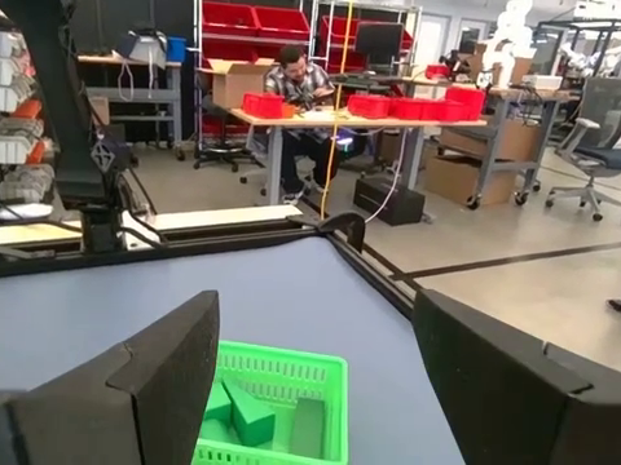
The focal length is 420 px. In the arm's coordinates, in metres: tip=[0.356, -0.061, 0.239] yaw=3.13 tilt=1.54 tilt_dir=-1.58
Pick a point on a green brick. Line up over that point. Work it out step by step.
Green brick: at (217, 407)
Spot straight below the gripper: below the picture
Offset right in the picture: about -0.050 m
Offset up in the picture: about 0.171 m
Picture right, in the arm's axes = (cos(yaw), sin(yaw)) = (cos(3.13), sin(3.13)) = (-1.000, 0.012)
Picture up, in the arm's axes = (-sin(yaw), cos(yaw)) = (-0.012, -1.000)
Move = offset right * picture right + offset up * picture up = -0.050 * (-1.000, 0.012) + 0.171 * (-0.012, -1.000) = (0.048, -0.172) m
Goal = tip + move = (0.356, -0.061) + (0.048, -0.172) = (0.404, -0.233) m
Distance to move = sqrt(0.048^2 + (-0.172)^2) = 0.179 m
Lined up already (within 0.02 m)? 0.179 >= 0.02, so no
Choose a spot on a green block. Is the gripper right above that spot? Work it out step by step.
Green block: at (252, 415)
Spot straight below the gripper: below the picture
Offset right in the picture: about -0.021 m
Offset up in the picture: about 0.164 m
Picture right, in the arm's axes = (cos(yaw), sin(yaw)) = (cos(3.13), sin(3.13)) = (-1.000, 0.012)
Picture up, in the arm's axes = (-sin(yaw), cos(yaw)) = (-0.012, -1.000)
Move = offset right * picture right + offset up * picture up = -0.021 * (-1.000, 0.012) + 0.164 * (-0.012, -1.000) = (0.019, -0.164) m
Goal = tip + move = (0.356, -0.061) + (0.019, -0.164) = (0.375, -0.225) m
Distance to move = sqrt(0.019^2 + (-0.164)^2) = 0.165 m
Lined up (within 0.02 m)? 0.165 >= 0.02, so no
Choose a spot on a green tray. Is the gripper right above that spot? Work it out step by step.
Green tray: at (283, 375)
Spot straight below the gripper: below the picture
Offset right in the picture: about 0.006 m
Offset up in the picture: about 0.210 m
Picture right, in the arm's axes = (cos(yaw), sin(yaw)) = (cos(3.13), sin(3.13)) = (-1.000, 0.012)
Picture up, in the arm's axes = (-sin(yaw), cos(yaw)) = (-0.012, -1.000)
Move = offset right * picture right + offset up * picture up = 0.006 * (-1.000, 0.012) + 0.210 * (-0.012, -1.000) = (-0.009, -0.210) m
Goal = tip + move = (0.356, -0.061) + (-0.009, -0.210) = (0.347, -0.271) m
Distance to move = sqrt((-0.009)^2 + (-0.210)^2) = 0.210 m
Lined up (within 0.02 m)? 0.210 >= 0.02, so no
